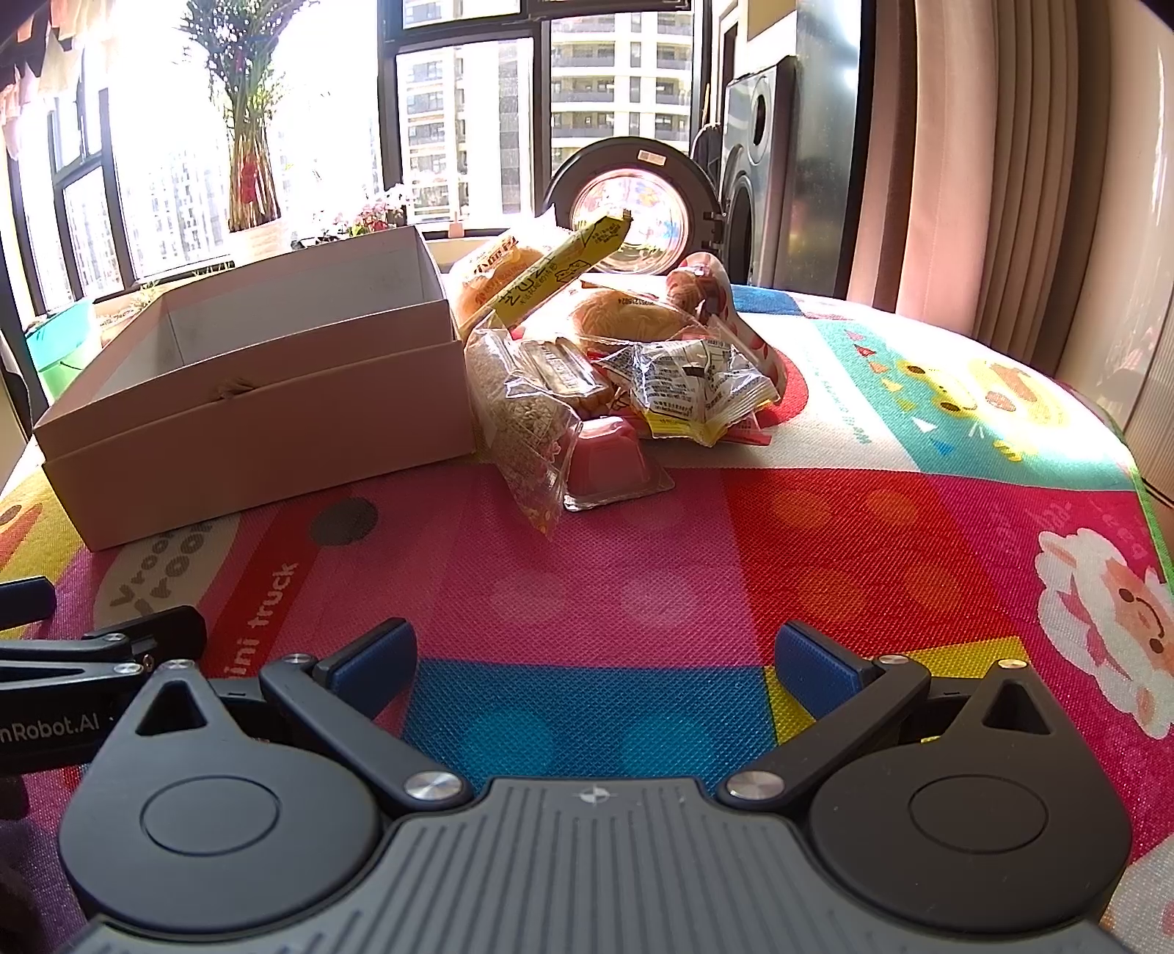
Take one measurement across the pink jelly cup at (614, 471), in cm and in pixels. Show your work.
Actual span ≈ 3.3 cm
Edges: (602, 418), (621, 502)
Span in pixels = √((621 − 602)² + (502 − 418)²) = 86 px
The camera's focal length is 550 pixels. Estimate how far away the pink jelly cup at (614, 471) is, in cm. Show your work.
Depth = focal length × actual span / span in pixels = 550 × 3.3 / 86 = 21.1 cm
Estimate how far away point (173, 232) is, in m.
2.194
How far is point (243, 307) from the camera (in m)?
0.304
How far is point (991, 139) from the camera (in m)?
0.352
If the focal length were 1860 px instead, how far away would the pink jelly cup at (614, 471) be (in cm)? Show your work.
Depth = focal length × actual span / span in pixels = 1860 × 3.3 / 86 = 71.4 cm
